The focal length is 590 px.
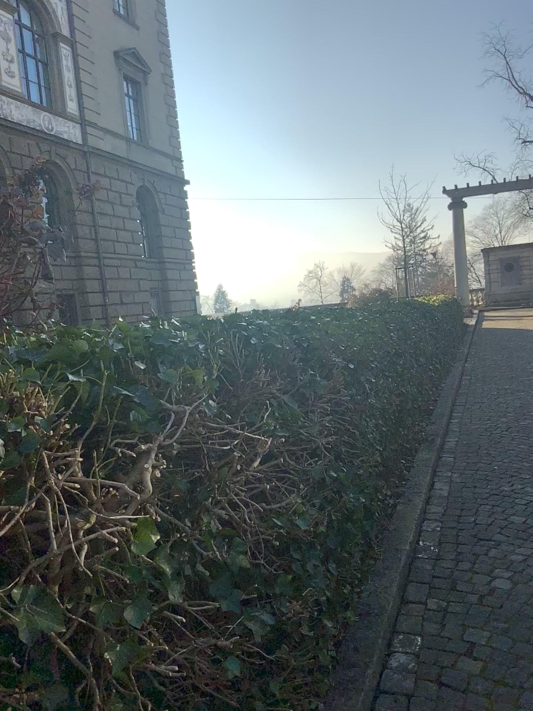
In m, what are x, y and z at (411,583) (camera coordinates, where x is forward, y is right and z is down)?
(3.08, 0.76, 1.23)

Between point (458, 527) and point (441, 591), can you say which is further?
point (458, 527)

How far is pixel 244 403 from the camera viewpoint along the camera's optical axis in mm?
2135

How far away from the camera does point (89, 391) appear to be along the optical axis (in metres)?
1.32

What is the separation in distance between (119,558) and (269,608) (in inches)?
27.9

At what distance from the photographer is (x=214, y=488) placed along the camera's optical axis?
1644 millimetres

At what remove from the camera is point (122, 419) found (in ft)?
4.43

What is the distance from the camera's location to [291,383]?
8.14 ft

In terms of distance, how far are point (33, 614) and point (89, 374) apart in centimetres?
50

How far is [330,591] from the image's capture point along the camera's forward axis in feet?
7.97

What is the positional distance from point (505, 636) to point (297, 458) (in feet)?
4.13

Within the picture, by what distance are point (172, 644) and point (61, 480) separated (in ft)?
1.69

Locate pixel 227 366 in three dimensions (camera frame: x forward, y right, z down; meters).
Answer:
(2.12, -0.14, 0.07)

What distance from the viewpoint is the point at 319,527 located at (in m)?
2.28

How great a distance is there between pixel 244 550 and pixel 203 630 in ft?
1.01

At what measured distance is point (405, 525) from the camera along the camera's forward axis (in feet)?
12.5

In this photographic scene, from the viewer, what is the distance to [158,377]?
1585 millimetres

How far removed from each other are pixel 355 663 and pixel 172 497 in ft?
4.36

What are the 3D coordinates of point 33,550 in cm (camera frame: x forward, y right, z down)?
(116, -45, 40)
